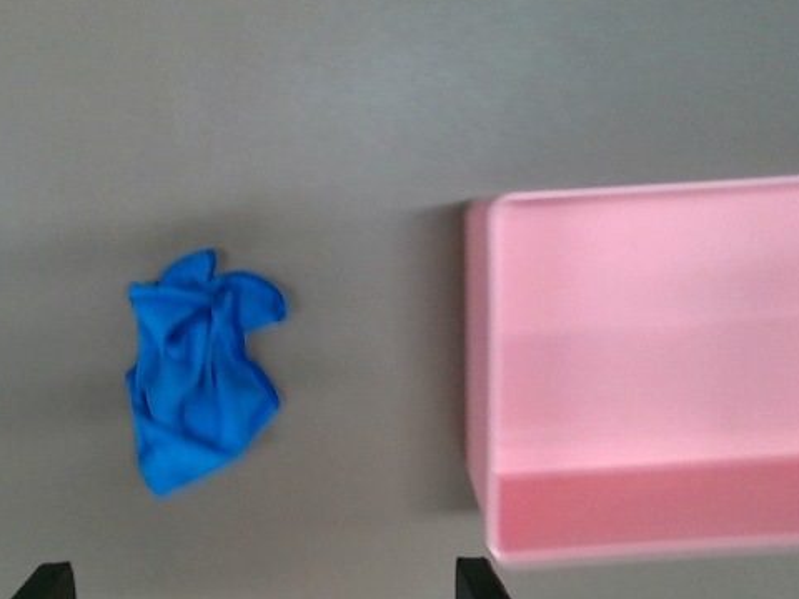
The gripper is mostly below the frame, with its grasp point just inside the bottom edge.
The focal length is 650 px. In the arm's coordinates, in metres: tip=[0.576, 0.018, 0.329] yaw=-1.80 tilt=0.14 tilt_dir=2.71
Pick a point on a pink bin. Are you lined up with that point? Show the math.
Pink bin: at (655, 325)
Spot straight below the gripper: (301, 307)
Gap right in the picture ≈ 0.265 m
Gap up in the picture ≈ -0.016 m
Picture right, in the arm's axes = (cos(yaw), sin(yaw)) = (cos(-1.80), sin(-1.80)) = (-0.227, -0.974)
Picture up, in the arm's axes = (-sin(yaw), cos(yaw)) = (0.974, -0.227)
Move = gap right × picture right + gap up × picture up = 0.265 × (-0.227, -0.974) + (-0.016) × (0.974, -0.227) = (-0.076, -0.254) m
Goal = tip + move = (0.576, 0.018) + (-0.076, -0.254) = (0.500, -0.236) m
Length of the move = √((-0.076)² + (-0.254)²) = 0.265 m
Lined up (within 0.02 m)? 0.265 ≥ 0.02, so no
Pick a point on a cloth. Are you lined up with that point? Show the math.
Cloth: at (202, 400)
Spot straight below the gripper: (301, 307)
Gap right in the picture ≈ -0.073 m
Gap up in the picture ≈ -0.065 m
Picture right, in the arm's axes = (cos(yaw), sin(yaw)) = (cos(-1.80), sin(-1.80)) = (-0.227, -0.974)
Picture up, in the arm's axes = (-sin(yaw), cos(yaw)) = (0.974, -0.227)
Move = gap right × picture right + gap up × picture up = -0.073 × (-0.227, -0.974) + (-0.065) × (0.974, -0.227) = (-0.047, 0.086) m
Goal = tip + move = (0.576, 0.018) + (-0.047, 0.086) = (0.529, 0.104) m
Length of the move = √((-0.047)² + 0.086²) = 0.098 m
Lined up (within 0.02 m)? 0.098 ≥ 0.02, so no
